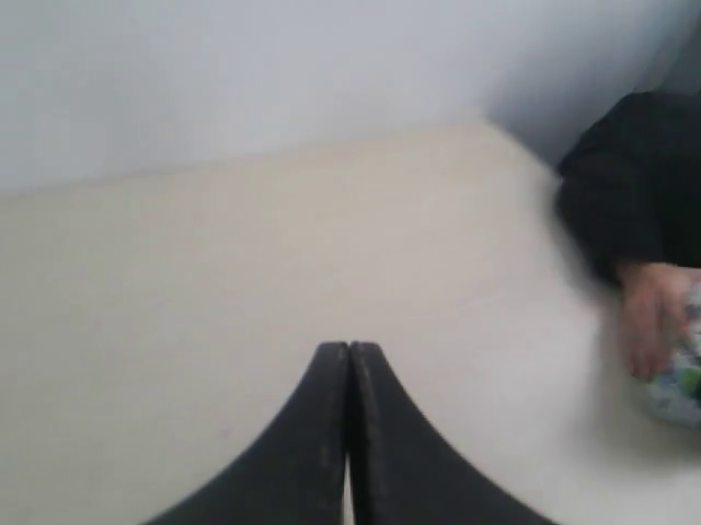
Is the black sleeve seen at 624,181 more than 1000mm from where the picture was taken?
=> No
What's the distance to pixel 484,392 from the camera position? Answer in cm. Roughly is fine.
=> Roughly 59cm
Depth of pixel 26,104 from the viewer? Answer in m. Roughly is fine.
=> Roughly 0.57m
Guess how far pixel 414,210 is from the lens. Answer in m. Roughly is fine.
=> Roughly 0.78m
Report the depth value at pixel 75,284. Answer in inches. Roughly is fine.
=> Roughly 22in
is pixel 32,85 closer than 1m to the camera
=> Yes
